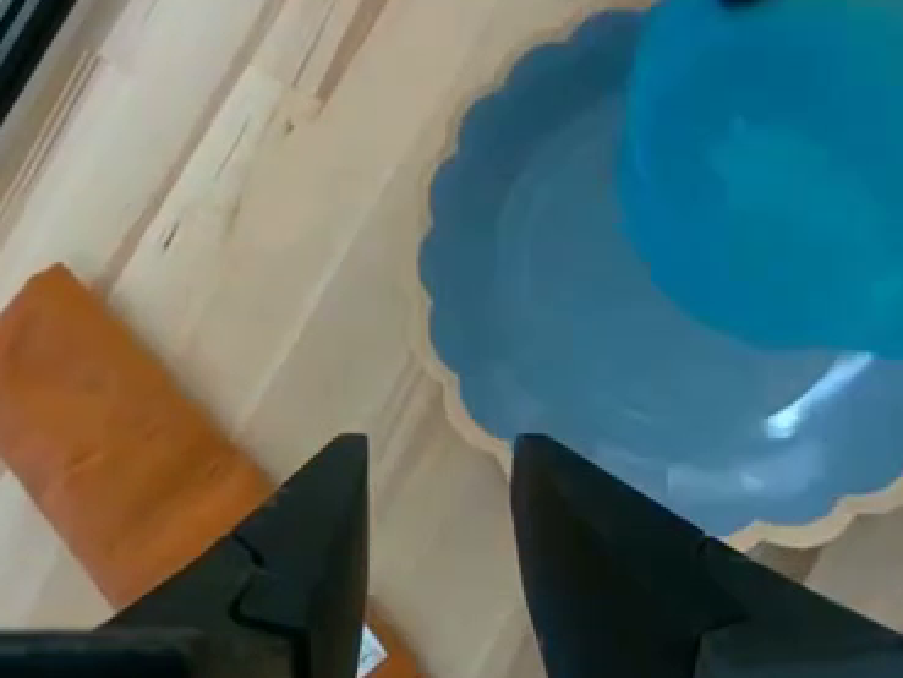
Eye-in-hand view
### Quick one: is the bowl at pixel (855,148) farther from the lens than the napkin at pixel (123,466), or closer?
closer

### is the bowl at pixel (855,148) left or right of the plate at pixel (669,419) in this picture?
right

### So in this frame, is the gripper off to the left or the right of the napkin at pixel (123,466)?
right

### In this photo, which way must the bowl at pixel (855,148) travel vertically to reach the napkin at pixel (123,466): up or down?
down

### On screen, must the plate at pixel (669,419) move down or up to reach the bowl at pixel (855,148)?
up

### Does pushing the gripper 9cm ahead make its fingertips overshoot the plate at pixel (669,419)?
no

